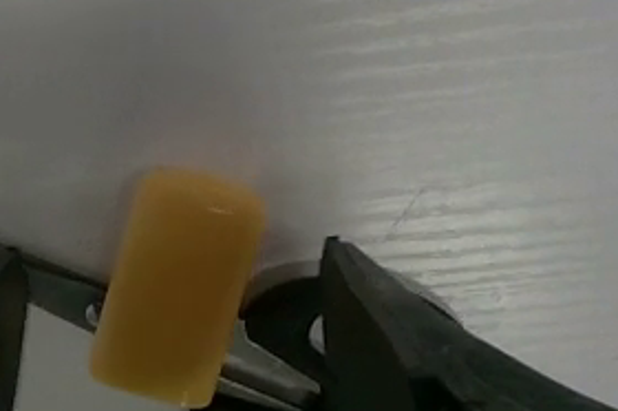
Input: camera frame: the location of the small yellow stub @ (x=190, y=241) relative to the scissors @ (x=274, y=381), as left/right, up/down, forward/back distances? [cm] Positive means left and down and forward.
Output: [1.7, -3.1, -2.3]
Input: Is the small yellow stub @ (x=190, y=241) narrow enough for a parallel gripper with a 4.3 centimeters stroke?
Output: yes
